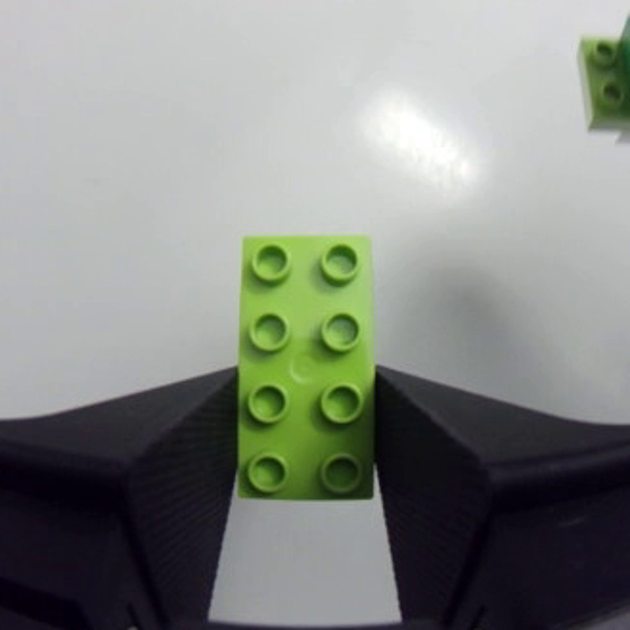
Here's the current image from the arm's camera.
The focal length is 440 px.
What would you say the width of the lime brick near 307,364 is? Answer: It measures about 31 mm.
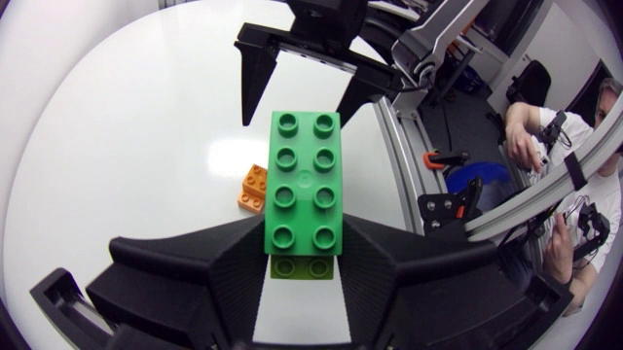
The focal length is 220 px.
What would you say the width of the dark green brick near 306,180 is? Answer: It measures about 32 mm.
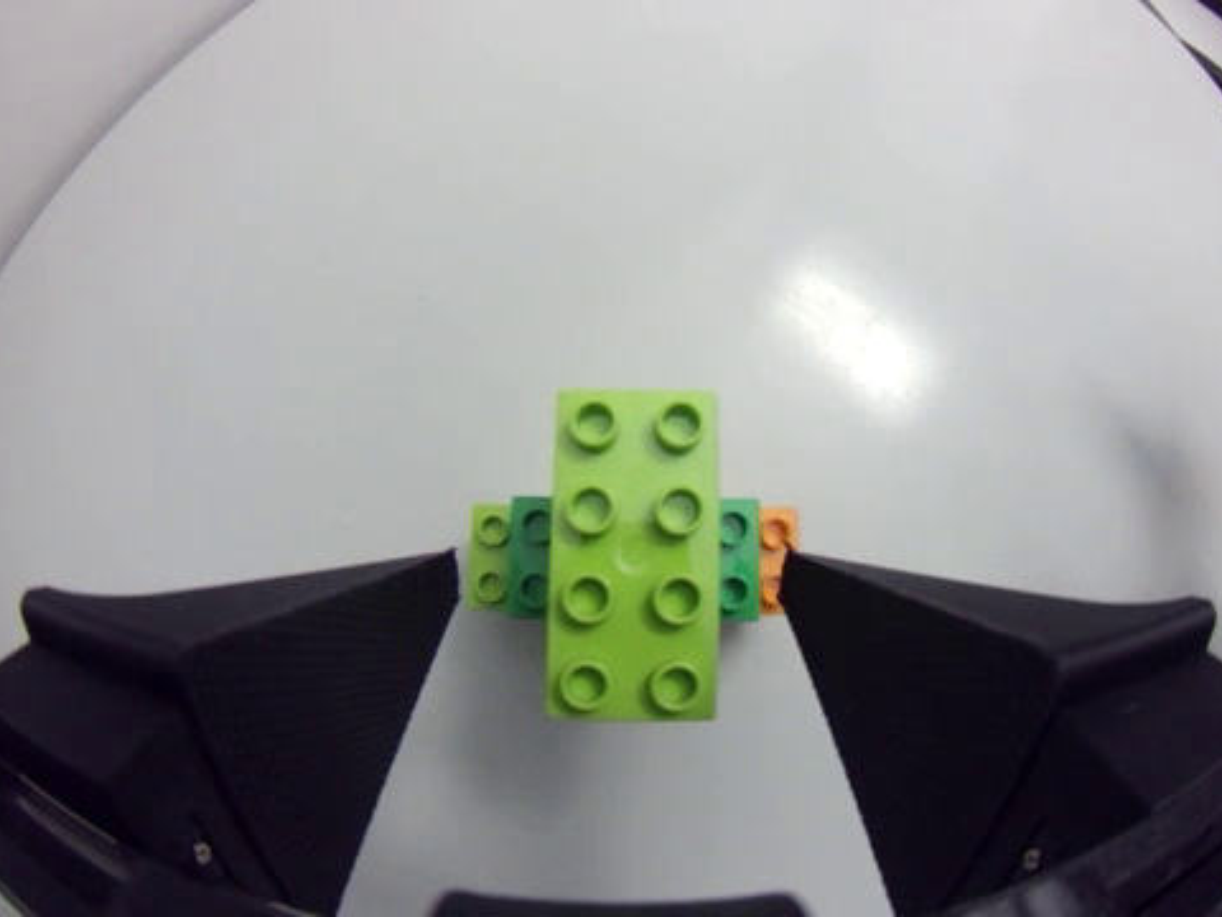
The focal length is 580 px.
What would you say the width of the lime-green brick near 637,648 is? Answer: It measures about 30 mm.
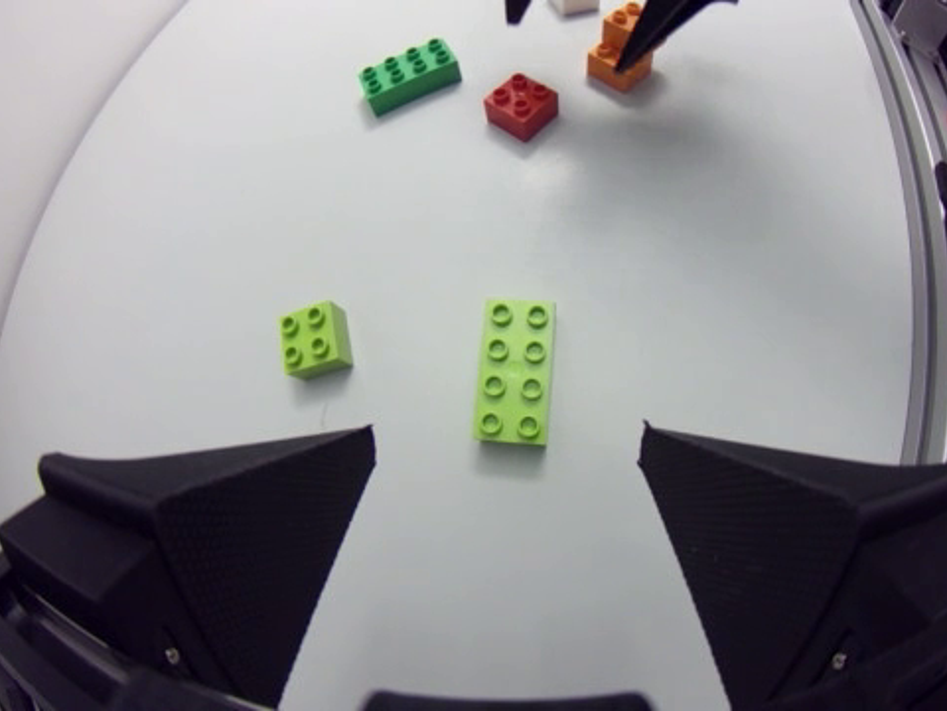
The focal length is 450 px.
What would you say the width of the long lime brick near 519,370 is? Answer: It measures about 31 mm.
